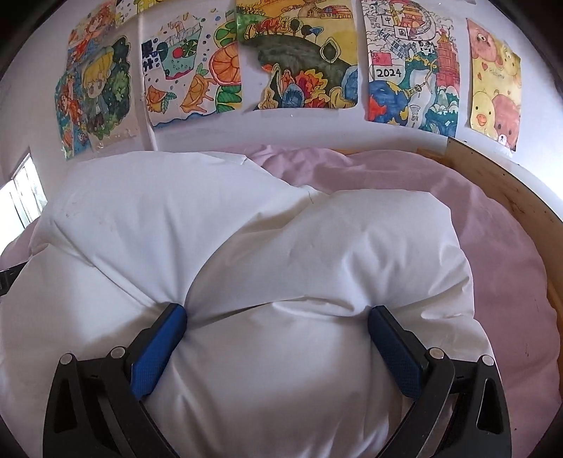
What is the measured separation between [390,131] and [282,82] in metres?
0.271

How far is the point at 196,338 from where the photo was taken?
0.102 metres

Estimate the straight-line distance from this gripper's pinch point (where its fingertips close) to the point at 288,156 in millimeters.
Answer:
323

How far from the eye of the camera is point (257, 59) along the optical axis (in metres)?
0.346

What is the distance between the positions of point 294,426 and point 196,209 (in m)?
0.120

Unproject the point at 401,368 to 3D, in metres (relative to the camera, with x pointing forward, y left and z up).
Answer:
(0.068, -0.051, -0.051)

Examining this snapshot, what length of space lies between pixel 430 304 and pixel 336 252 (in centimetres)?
6.7

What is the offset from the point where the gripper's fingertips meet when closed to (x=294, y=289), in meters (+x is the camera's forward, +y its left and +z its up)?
(-0.027, -0.006, 0.015)

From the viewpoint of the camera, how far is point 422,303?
0.102 m

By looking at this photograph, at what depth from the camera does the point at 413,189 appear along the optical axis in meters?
0.230

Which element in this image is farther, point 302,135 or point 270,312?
point 302,135

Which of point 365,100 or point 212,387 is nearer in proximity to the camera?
point 212,387

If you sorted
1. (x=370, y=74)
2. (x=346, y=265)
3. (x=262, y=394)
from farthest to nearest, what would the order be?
(x=370, y=74), (x=346, y=265), (x=262, y=394)

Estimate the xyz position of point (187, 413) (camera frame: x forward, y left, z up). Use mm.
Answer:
(69, 41, -76)

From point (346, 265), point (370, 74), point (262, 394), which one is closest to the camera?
point (262, 394)

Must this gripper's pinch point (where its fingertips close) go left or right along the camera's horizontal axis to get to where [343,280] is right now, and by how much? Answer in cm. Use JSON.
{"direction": "right", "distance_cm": 3.1}

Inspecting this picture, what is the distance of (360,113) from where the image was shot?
401 millimetres

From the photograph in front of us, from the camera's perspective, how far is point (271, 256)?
0.345ft

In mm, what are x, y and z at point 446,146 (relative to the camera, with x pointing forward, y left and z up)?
(386, -429, 250)

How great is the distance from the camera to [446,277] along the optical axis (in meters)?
0.099

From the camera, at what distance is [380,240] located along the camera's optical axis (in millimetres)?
102

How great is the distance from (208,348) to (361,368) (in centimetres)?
7.7

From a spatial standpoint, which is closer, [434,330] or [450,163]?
[434,330]

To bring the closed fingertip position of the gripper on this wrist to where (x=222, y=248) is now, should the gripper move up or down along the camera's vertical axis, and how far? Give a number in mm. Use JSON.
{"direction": "up", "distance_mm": 34}

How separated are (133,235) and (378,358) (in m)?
0.148

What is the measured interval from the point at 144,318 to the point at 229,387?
6.5 centimetres

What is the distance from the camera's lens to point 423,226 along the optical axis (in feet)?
0.341
